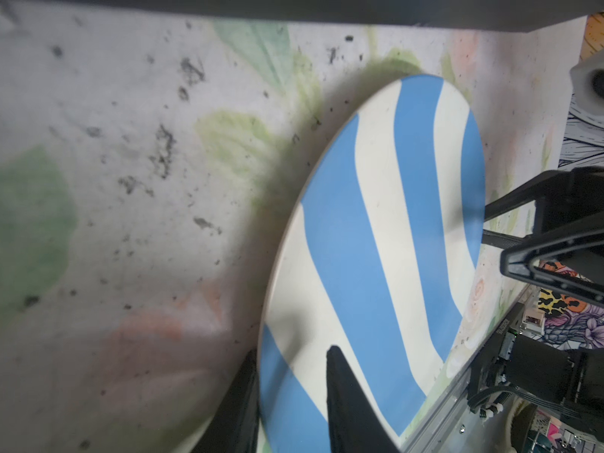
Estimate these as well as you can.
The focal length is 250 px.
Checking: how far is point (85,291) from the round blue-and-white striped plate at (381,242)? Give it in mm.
110 mm
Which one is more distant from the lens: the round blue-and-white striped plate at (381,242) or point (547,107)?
point (547,107)
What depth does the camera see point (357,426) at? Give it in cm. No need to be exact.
6 cm
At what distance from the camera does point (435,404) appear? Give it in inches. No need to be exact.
10 in
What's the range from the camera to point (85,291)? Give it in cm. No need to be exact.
6 cm
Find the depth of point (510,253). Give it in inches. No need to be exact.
6 in
